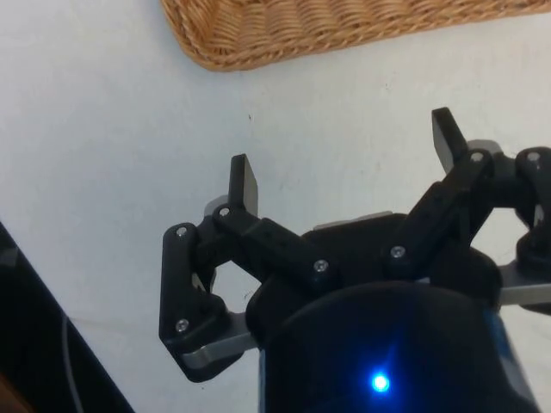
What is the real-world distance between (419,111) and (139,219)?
31.1cm

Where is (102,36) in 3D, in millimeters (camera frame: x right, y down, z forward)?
(-147, -151, 443)

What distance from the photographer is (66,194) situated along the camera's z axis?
550 millimetres

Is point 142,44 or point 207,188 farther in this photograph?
point 207,188

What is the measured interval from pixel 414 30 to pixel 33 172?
0.391 meters

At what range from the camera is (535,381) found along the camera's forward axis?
0.745m

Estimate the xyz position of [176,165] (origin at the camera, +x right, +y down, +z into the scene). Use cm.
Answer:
(-10.0, -5.0, 52.4)

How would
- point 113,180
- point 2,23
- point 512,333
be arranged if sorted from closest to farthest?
1. point 2,23
2. point 113,180
3. point 512,333

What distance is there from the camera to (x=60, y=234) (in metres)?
0.586

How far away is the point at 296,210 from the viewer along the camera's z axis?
557 mm

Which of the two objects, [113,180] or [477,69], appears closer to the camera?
[477,69]

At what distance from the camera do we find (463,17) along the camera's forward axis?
1.179 ft

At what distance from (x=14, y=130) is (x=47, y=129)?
3.3cm

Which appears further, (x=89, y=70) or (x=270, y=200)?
(x=270, y=200)

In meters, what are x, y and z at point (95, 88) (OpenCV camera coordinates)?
(-0.163, -0.115, 0.473)

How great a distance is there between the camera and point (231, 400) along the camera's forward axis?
791 millimetres

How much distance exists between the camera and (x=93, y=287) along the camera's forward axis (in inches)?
25.27

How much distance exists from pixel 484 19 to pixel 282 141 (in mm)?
207

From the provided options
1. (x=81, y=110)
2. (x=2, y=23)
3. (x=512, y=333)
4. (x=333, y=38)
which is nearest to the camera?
(x=333, y=38)

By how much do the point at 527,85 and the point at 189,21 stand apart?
297 mm

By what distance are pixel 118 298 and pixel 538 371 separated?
0.574 m

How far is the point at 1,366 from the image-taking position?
1314mm

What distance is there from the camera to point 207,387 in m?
0.771
